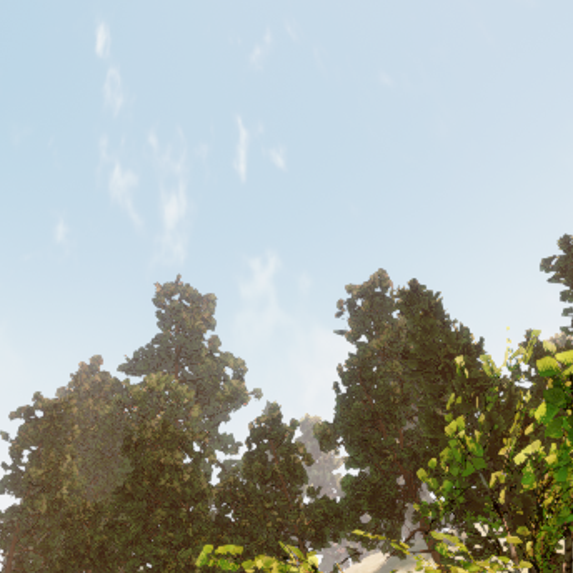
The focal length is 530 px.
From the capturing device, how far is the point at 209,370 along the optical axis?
229ft

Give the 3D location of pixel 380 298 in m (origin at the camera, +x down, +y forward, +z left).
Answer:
(1.56, 60.58, -10.27)

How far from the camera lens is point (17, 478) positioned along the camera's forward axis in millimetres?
49216

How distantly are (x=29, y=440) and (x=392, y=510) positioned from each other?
34.4 metres

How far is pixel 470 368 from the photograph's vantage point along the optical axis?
40.4 metres

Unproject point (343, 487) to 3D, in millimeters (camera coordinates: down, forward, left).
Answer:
(14981, 40140, -4095)

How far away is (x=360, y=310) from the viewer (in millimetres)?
62608

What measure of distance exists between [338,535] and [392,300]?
1034 inches

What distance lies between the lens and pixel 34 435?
50.7m

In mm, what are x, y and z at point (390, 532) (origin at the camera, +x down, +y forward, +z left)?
(19934, 44038, -8207)

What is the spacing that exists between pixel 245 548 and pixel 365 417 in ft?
46.3

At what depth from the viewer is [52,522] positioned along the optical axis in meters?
48.0

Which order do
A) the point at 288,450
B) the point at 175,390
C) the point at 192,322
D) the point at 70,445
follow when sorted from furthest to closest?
1. the point at 192,322
2. the point at 175,390
3. the point at 70,445
4. the point at 288,450

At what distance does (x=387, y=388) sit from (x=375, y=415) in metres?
3.48

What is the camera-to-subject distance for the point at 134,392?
57.0 meters

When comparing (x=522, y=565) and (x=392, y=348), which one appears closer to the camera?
(x=522, y=565)

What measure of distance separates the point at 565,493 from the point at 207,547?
5582mm

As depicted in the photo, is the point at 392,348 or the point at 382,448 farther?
the point at 392,348

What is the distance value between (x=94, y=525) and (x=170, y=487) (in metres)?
9.95

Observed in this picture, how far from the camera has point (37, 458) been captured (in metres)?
49.7

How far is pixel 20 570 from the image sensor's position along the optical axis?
152 feet

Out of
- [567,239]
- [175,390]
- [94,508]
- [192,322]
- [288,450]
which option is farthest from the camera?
[192,322]
